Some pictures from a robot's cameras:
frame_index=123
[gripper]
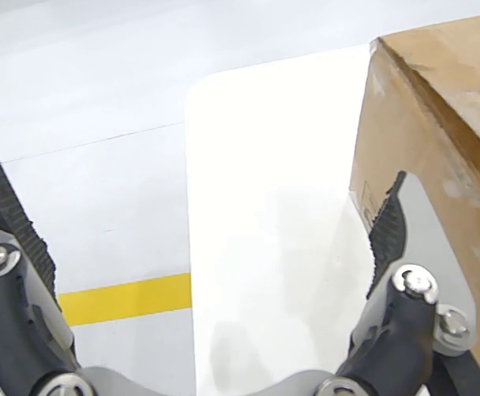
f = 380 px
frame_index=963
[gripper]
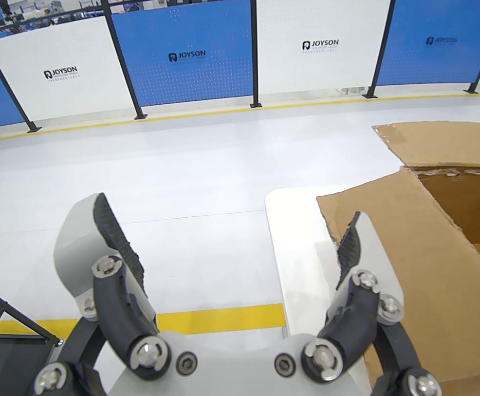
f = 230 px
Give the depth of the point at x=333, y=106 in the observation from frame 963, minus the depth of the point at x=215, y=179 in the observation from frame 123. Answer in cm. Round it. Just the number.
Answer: 224
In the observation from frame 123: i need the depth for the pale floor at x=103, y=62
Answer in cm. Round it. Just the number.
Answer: 162
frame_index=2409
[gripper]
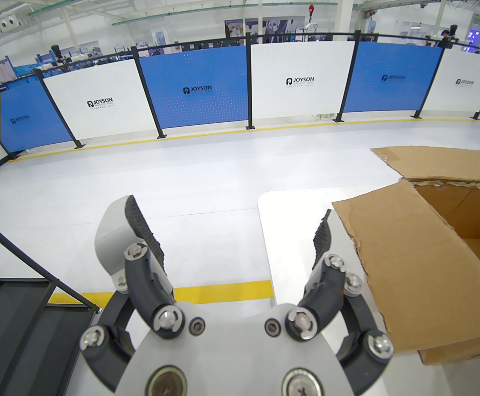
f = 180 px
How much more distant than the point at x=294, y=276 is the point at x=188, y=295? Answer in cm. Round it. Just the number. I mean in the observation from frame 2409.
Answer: 65
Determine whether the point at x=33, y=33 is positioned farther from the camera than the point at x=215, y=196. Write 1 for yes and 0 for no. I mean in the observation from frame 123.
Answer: 1
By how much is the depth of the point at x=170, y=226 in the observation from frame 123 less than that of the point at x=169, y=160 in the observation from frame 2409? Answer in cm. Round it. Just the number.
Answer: 95
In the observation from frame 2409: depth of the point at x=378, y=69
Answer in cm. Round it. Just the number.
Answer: 223
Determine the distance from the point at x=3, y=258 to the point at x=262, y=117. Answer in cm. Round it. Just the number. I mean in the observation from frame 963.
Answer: 237
